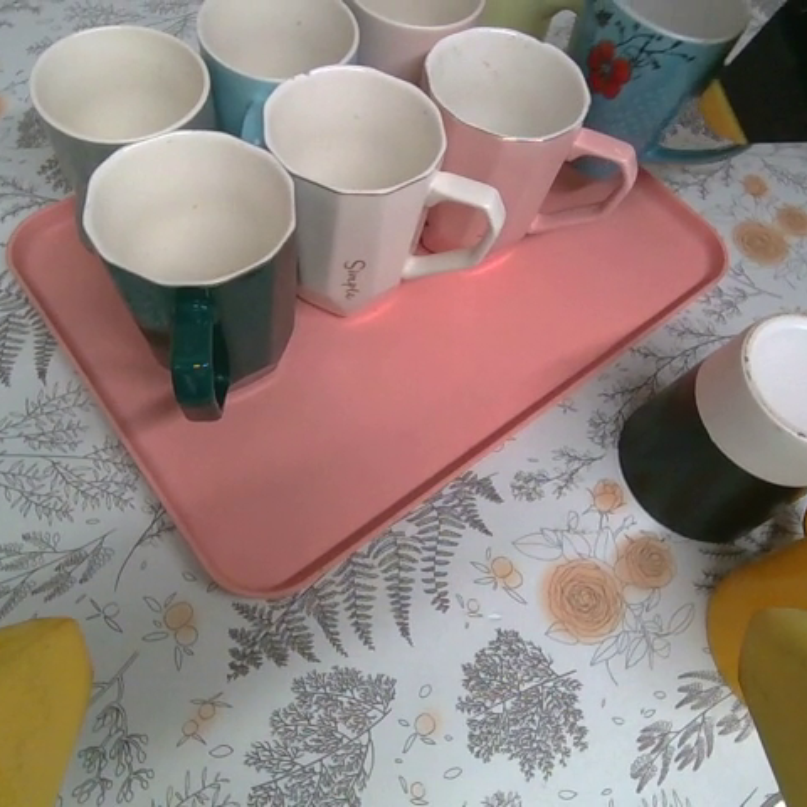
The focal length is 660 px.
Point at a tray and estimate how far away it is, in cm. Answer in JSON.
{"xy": [379, 404], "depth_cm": 35.5}
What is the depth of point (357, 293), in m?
0.348
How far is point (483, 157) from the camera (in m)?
0.313
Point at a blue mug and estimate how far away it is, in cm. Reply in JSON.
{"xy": [258, 42], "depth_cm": 35.7}
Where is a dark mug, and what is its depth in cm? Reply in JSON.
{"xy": [782, 412], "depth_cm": 26.5}
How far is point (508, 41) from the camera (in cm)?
34.0
